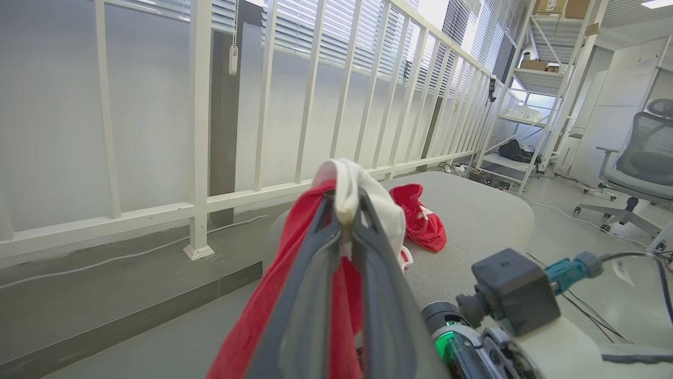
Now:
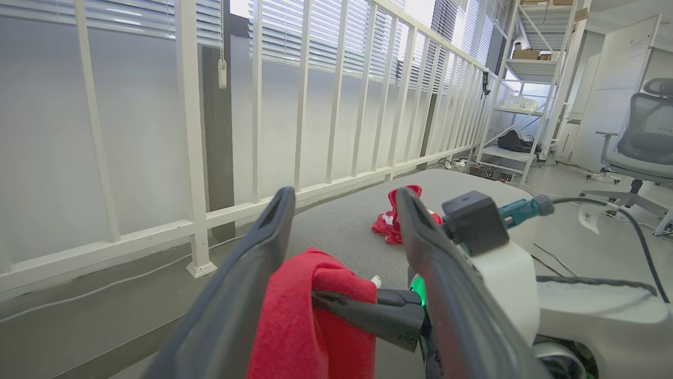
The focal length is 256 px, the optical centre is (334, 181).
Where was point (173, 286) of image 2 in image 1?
[170, 266]
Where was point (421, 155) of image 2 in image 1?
[423, 156]
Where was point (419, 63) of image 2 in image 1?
[427, 65]
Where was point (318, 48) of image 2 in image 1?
[330, 42]
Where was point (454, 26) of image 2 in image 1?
[464, 30]
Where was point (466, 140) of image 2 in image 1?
[467, 146]
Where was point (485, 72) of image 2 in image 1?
[492, 80]
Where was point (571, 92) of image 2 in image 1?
[576, 107]
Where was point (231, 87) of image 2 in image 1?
[240, 74]
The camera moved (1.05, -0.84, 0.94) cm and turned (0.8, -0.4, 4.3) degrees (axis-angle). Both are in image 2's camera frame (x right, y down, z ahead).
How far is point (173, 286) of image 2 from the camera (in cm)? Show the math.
Same point in image 1: (170, 266)
Lens distortion: small
With the camera's turn undone = (170, 266) rotated by (-0.8, 0.4, -4.3) degrees = (179, 282)
Disparity in x = 179 - 173 = 6 px, too small to triangulate
Depth ≈ 73.6 cm
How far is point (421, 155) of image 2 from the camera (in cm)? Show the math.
Same point in image 1: (423, 156)
Lens distortion: small
With the camera's turn undone = (423, 156) rotated by (-0.8, 0.4, -4.3) degrees = (423, 153)
Disparity in x = 423 - 421 = 2 px, too small to triangulate
Depth ≈ 215.8 cm
